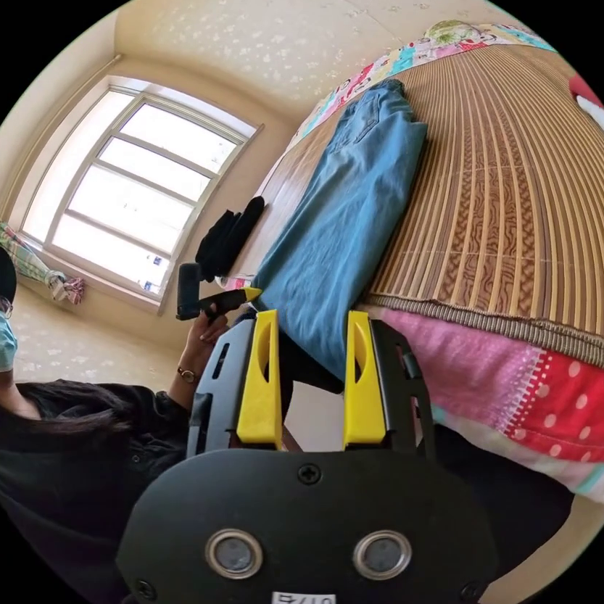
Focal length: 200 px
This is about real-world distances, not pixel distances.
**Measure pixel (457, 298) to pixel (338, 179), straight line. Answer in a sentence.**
Measured in 3D, the distance from pixel (457, 298) to pixel (338, 179) is 263 mm.

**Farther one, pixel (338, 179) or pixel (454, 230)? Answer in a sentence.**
As for pixel (338, 179) and pixel (454, 230), the farther away is pixel (338, 179).

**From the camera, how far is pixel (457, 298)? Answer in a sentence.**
The camera sees pixel (457, 298) at a depth of 100 mm.

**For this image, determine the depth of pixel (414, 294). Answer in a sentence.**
Pixel (414, 294) is at a depth of 126 mm.

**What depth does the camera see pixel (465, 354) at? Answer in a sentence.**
Pixel (465, 354) appears at a camera distance of 91 mm.

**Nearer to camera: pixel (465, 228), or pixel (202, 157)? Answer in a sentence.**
Looking at pixel (465, 228) and pixel (202, 157), what sits nearer the lens is pixel (465, 228).

